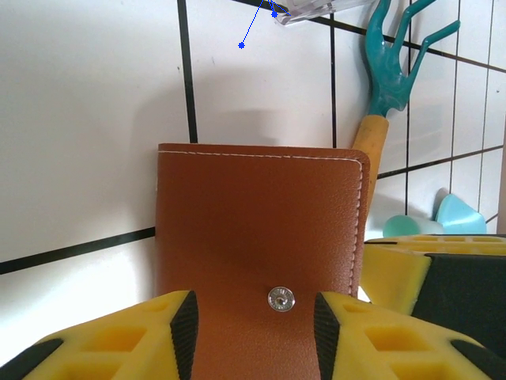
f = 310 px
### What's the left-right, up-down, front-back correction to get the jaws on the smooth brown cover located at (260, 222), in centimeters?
right: 0.2 cm, up: 1.6 cm, forward: 2.1 cm

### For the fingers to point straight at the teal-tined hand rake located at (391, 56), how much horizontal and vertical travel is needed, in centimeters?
right: 9.6 cm, up: 6.1 cm

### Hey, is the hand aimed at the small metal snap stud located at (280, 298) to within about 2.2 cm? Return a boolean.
true

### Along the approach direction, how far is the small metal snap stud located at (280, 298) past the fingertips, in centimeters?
about 1.1 cm

